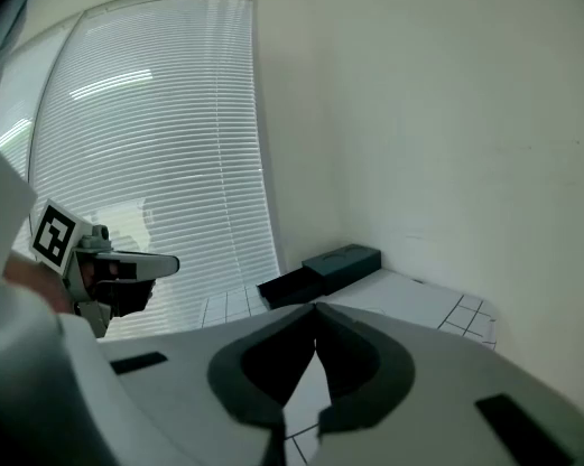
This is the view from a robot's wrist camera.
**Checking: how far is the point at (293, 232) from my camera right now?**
66.2 cm

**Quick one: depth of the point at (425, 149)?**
30.3 cm

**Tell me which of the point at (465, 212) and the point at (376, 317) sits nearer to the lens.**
the point at (376, 317)

